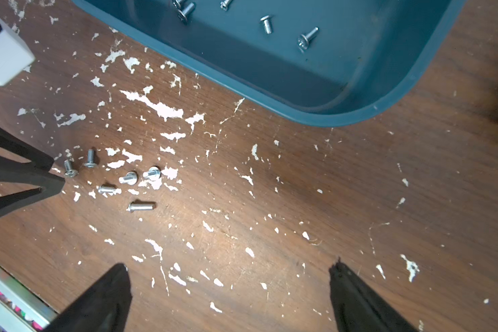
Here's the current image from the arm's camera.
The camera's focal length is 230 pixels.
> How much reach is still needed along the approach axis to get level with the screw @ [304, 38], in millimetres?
131 millimetres
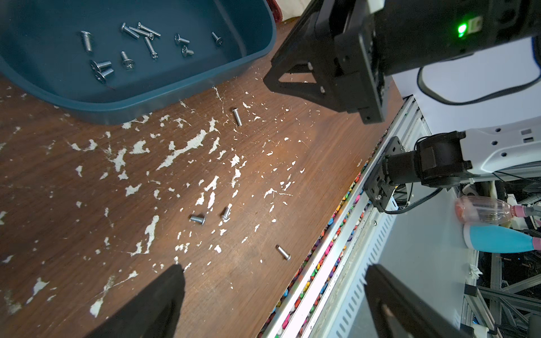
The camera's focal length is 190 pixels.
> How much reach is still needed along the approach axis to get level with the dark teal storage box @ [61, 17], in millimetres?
157 millimetres
